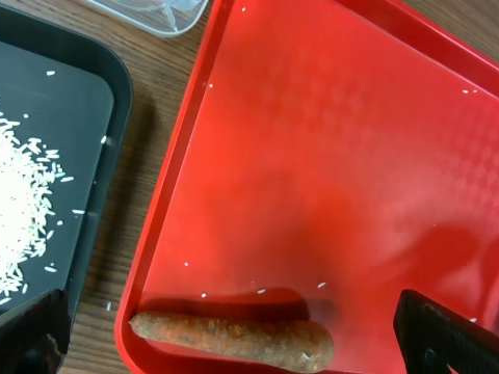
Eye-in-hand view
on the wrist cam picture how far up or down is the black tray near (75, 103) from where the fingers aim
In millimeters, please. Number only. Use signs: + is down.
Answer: -31
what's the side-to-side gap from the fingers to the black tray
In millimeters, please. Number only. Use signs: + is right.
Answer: -91
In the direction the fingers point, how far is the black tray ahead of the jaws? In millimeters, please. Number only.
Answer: 124
